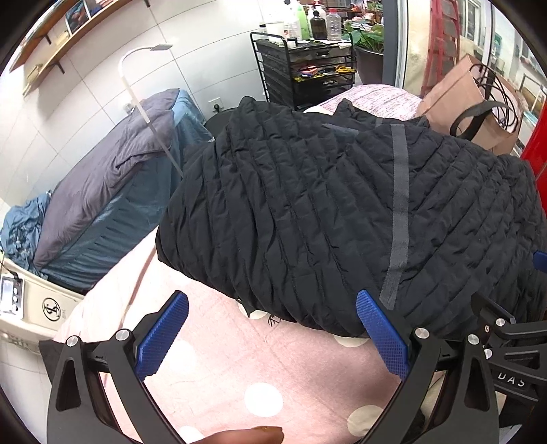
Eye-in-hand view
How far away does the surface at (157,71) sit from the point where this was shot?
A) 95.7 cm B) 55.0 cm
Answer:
A
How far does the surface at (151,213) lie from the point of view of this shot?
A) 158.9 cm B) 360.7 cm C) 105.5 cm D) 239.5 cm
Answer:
C
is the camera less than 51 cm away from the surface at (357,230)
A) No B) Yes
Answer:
B
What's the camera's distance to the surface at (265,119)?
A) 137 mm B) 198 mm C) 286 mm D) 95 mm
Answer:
C
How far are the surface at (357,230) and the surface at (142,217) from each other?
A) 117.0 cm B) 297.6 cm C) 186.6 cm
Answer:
A
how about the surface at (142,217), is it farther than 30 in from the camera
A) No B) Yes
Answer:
B
